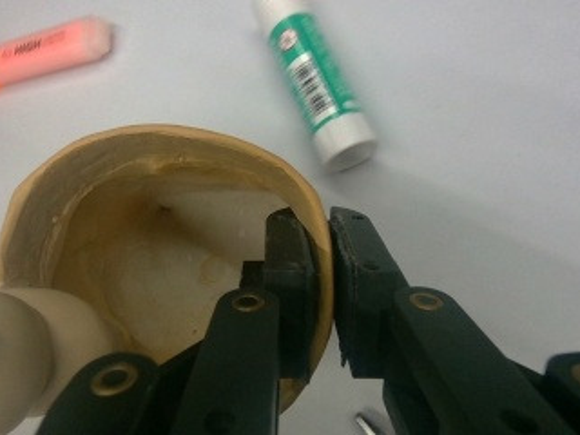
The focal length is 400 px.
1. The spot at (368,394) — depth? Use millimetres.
159 mm.
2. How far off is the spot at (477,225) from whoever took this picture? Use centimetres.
16.2 cm.
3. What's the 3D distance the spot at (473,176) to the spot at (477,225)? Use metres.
0.021 m.
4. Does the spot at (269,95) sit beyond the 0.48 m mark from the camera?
No.
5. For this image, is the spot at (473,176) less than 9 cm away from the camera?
No.
